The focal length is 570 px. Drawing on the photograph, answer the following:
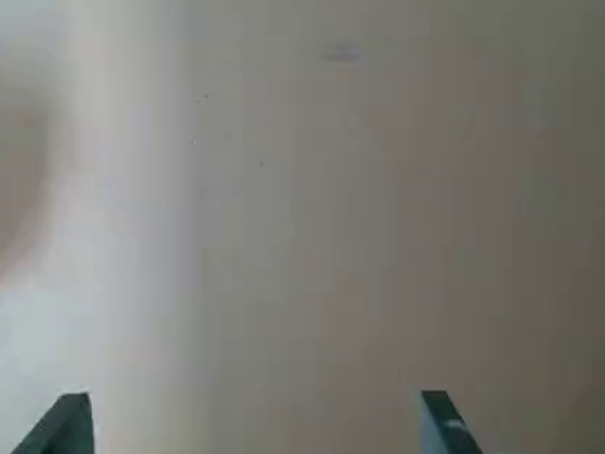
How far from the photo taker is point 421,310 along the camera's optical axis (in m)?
0.677

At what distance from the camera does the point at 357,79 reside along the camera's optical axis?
0.645m

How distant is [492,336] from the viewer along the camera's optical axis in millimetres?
682

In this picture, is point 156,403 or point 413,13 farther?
point 156,403

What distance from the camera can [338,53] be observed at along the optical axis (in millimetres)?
642

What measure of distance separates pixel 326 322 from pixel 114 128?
338 millimetres

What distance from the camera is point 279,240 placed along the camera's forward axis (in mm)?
666

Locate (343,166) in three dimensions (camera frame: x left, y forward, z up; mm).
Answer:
(-48, 656, 71)

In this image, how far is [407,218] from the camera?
66.4cm

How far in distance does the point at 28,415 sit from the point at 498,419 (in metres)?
0.569

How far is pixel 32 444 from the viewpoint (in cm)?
11.7

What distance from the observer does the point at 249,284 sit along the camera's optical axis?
2.200ft

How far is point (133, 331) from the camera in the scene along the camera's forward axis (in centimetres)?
67.5

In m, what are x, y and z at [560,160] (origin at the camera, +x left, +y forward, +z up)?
(-0.302, 0.659, 0.078)

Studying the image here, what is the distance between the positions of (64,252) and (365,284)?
35.9cm

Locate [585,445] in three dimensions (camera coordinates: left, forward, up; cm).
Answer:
(-34.3, 69.8, -26.5)

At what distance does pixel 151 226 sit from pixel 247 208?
115 millimetres

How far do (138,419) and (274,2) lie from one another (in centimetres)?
52.2

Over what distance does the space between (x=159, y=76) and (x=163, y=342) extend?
315mm

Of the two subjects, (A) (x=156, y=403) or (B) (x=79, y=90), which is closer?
(B) (x=79, y=90)
